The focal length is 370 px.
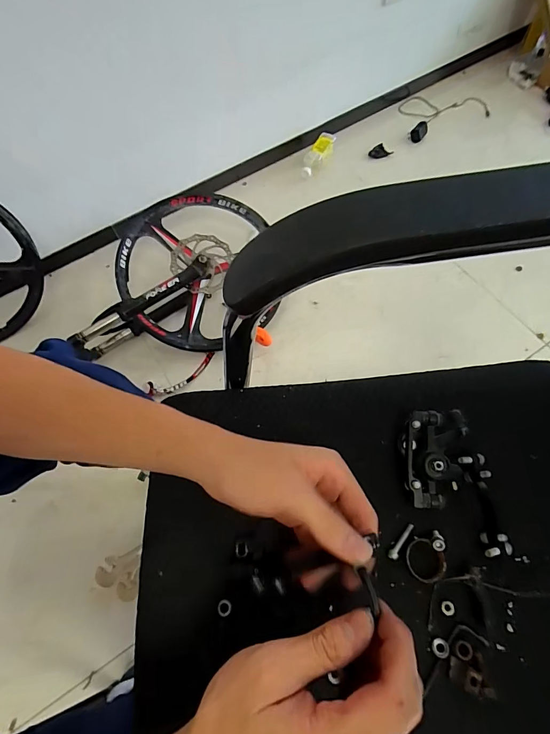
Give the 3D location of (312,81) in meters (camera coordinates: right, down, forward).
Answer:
(0.098, -0.757, 0.990)

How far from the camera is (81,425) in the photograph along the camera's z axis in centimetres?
25.8

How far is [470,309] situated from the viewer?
3.147 ft

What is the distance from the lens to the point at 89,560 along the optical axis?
0.75m

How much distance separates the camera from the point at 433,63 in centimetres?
128.6

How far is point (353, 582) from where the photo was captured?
0.23m

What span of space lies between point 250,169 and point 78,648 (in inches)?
50.95

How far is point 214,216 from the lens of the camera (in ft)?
3.41

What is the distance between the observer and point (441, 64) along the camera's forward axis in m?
1.30

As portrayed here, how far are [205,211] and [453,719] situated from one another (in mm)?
1076

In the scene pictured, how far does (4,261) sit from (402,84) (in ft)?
4.46

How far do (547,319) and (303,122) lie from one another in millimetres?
905

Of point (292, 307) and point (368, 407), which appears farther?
point (292, 307)

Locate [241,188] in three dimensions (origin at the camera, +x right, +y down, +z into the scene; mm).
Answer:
(-108, -568, 1188)

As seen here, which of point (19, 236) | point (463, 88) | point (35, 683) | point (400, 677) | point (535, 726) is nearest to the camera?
point (400, 677)

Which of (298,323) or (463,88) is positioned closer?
(298,323)

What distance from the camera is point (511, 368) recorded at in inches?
15.95

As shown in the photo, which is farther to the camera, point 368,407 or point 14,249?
point 14,249

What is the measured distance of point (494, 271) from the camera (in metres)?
1.03

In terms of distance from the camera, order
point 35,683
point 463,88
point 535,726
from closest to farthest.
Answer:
1. point 535,726
2. point 35,683
3. point 463,88

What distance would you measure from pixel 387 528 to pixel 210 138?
998 mm

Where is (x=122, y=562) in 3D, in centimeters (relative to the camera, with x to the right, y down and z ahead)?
(-26.6, 33.9, 64.9)

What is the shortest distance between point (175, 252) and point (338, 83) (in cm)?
72.4
